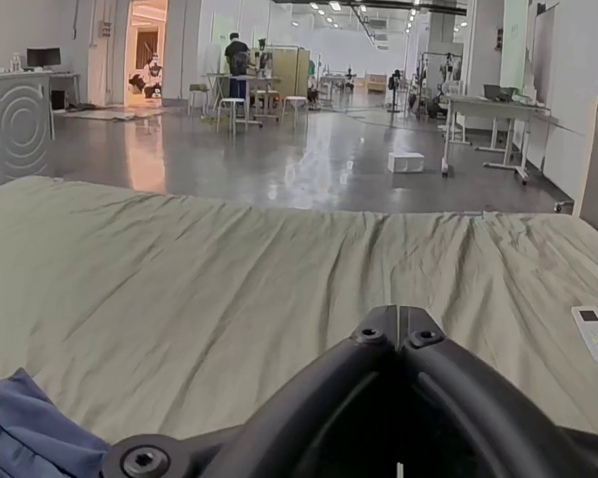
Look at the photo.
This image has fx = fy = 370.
distance camera to pixel (x=547, y=68) (centimetres) = 271
distance camera to pixel (x=487, y=96) (centimetres) = 314
distance camera to pixel (x=313, y=85) (centimetres) = 658
distance camera to pixel (x=500, y=303) (centimetres) = 57
distance camera to pixel (x=504, y=196) (centimetres) = 256
distance camera to pixel (x=276, y=304) (centimetres) = 62
